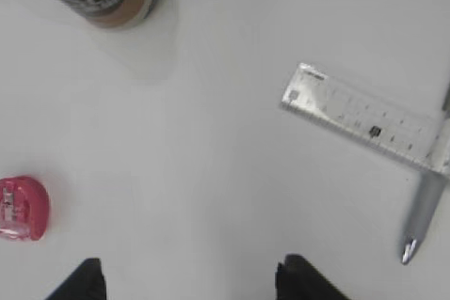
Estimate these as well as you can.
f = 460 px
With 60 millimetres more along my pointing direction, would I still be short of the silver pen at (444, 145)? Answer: Yes
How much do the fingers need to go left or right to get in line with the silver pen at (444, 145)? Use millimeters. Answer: 140 millimetres to the right
